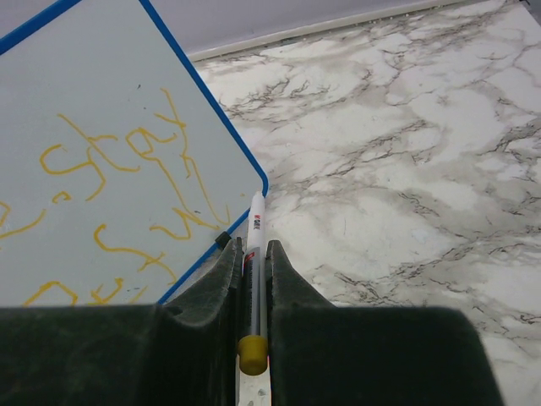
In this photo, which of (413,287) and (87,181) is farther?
(413,287)

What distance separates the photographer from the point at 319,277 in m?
0.30

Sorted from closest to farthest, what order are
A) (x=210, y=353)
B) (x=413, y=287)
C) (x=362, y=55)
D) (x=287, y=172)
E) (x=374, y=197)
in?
(x=210, y=353)
(x=413, y=287)
(x=374, y=197)
(x=287, y=172)
(x=362, y=55)

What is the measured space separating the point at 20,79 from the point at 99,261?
0.434 feet

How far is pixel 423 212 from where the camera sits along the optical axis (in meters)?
0.31

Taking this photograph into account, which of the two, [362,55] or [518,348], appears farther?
[362,55]

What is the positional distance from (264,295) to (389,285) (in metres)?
0.21

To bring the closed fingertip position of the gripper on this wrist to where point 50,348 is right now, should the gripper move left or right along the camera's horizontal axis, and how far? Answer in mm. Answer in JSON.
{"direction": "left", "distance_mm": 16}

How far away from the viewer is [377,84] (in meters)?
0.40

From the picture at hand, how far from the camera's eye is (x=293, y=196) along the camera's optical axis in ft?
1.14

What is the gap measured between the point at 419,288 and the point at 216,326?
0.26 meters

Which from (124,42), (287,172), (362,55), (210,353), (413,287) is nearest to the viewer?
(210,353)

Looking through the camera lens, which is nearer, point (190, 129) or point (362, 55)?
point (190, 129)

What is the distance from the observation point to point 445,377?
3.1 cm

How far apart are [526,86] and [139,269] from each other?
1.444 ft

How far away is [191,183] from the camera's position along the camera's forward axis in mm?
276

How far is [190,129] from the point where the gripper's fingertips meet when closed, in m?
0.15

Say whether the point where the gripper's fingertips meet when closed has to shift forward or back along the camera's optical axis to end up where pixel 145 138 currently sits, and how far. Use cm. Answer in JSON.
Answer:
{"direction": "forward", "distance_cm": 9.3}

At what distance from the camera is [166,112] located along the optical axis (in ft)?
0.81

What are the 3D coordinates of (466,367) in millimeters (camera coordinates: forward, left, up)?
(31, -18, -15)

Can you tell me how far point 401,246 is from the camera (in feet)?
0.98

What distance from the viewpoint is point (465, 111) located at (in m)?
0.36

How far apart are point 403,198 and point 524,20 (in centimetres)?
30.5

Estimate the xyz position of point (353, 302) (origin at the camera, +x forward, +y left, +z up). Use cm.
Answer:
(28.4, -6.9, -8.3)

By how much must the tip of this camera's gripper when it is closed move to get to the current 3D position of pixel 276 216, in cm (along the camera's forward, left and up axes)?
(19.0, -1.0, 0.8)

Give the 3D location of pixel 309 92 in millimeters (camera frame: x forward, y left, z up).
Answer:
(417, -46, 142)

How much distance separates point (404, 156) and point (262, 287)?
11.21 inches
